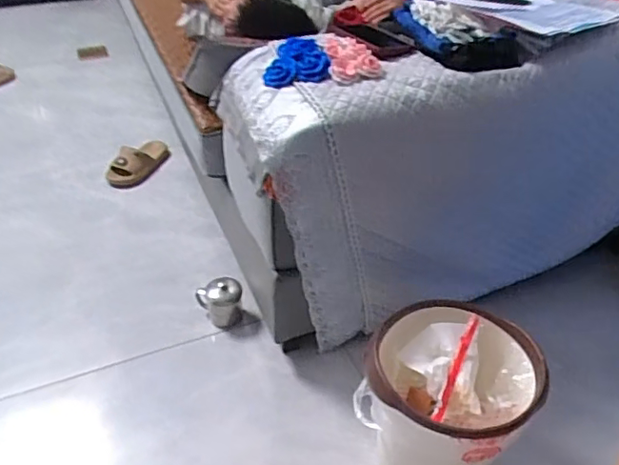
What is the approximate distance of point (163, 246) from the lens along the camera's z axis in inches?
57.52

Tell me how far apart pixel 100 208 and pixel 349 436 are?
3.009 feet

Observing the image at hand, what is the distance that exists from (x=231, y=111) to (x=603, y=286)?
98.5cm

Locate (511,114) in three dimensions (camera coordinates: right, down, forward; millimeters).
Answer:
(368, -214, 1035)

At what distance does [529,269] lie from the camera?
1.33m

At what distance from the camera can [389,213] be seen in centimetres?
105.0

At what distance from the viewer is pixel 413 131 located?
951 millimetres

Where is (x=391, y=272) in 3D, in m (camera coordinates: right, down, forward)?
(0.166, 0.081, 1.145)

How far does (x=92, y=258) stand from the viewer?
1415 millimetres

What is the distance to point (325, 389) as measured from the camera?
117.6 centimetres

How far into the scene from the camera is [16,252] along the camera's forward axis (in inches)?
57.74

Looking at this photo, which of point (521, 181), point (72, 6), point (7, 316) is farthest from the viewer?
point (72, 6)

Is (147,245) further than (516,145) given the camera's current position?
Yes

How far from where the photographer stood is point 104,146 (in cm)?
182.0

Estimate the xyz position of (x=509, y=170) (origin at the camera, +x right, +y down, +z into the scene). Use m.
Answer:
(0.400, -0.125, 1.140)

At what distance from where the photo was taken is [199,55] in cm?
105.7

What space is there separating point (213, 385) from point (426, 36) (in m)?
0.78

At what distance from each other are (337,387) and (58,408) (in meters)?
0.55

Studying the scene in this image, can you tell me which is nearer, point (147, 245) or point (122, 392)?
point (122, 392)

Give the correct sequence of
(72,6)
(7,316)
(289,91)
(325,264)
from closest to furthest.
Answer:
(289,91)
(325,264)
(7,316)
(72,6)

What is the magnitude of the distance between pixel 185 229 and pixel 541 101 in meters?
0.92

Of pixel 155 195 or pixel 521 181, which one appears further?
pixel 155 195

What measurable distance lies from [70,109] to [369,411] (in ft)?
5.17
